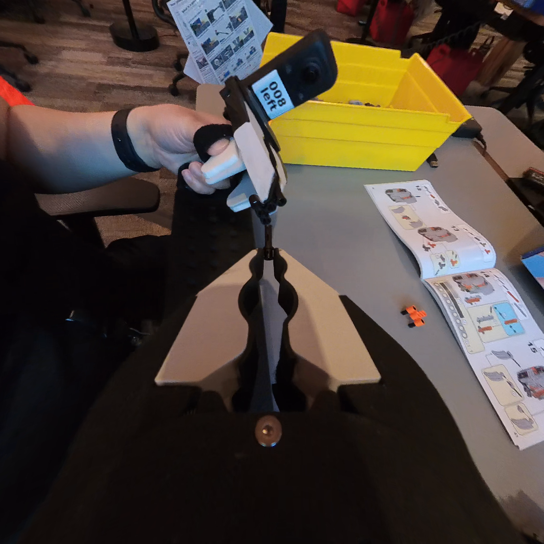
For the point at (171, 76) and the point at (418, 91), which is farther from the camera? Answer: point at (171, 76)
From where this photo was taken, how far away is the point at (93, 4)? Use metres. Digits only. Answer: 2.27
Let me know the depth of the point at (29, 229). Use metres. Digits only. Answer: 0.20
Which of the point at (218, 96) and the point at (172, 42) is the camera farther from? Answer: point at (172, 42)
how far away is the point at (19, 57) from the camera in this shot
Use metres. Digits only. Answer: 1.67
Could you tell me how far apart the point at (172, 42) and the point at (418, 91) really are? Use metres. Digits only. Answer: 2.72
